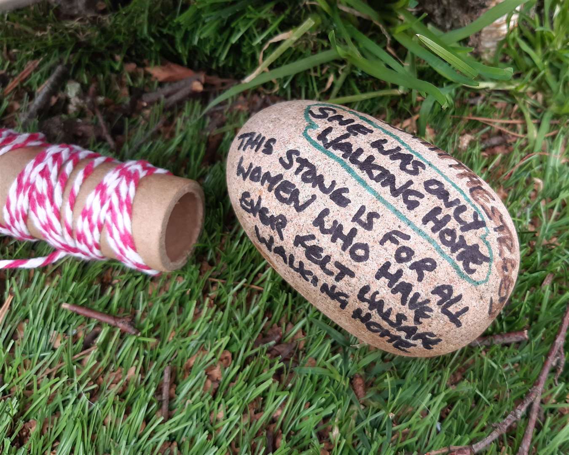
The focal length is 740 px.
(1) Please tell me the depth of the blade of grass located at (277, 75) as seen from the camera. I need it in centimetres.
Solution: 25.1 centimetres
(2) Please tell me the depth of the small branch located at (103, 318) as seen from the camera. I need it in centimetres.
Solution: 23.1 centimetres
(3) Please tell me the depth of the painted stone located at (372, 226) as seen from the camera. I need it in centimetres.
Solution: 19.8 centimetres
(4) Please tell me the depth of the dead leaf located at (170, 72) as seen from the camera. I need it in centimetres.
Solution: 27.9 centimetres
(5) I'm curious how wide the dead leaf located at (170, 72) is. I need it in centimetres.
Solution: 0.7 centimetres
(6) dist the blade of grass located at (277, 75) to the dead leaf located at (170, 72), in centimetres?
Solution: 5.0 centimetres
